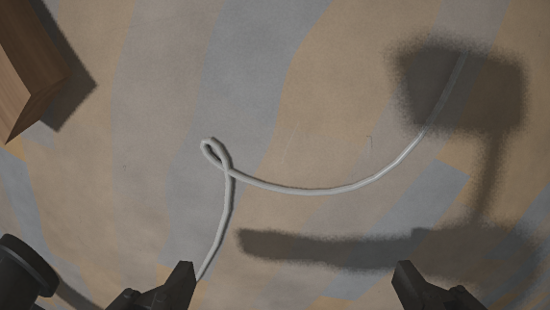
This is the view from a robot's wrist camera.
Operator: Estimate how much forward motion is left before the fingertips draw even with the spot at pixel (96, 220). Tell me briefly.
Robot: Looks like 44 mm.
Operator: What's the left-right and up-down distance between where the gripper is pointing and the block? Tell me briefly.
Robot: The offset is 123 mm left and 106 mm up.
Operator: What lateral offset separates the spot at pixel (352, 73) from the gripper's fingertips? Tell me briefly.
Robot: 22 mm right, approximately.
